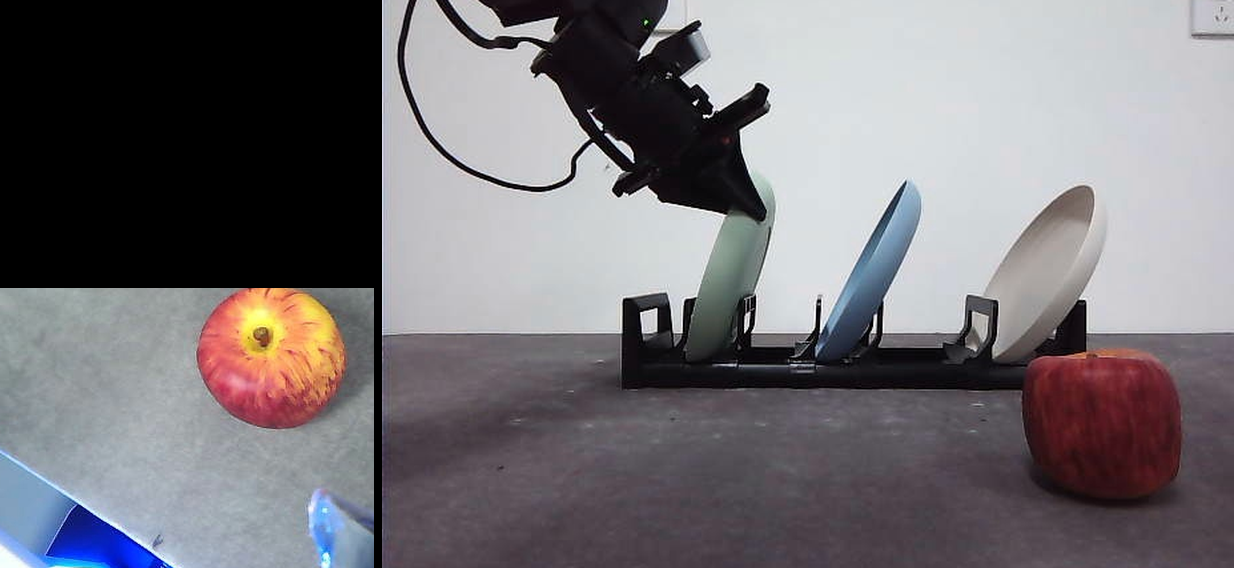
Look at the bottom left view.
Query: Where along the depth axis is the apple at (272, 356), counting from the camera? (in centimetres) Return JSON.
Result: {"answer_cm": 24.8}
Query: distance camera the surface at (212, 486)
(in centimetres) Return JSON.
Result: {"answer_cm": 31.0}
Query: Estimate the true distance between the surface at (325, 480) and the apple at (272, 356). (in centimetres) Return JSON.
Result: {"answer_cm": 8.4}
Query: What's the straight distance from the surface at (289, 365) over to the surface at (267, 482)? (in centimetres) Return JSON.
Result: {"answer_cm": 8.3}
Query: Which is the closer of the two, the surface at (24, 298) or the surface at (370, 436)? Return JSON.
Result: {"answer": "surface at (370, 436)"}
Query: At what distance from the camera does the surface at (325, 480) appear? (in centimetres) Return JSON.
Result: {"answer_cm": 29.3}
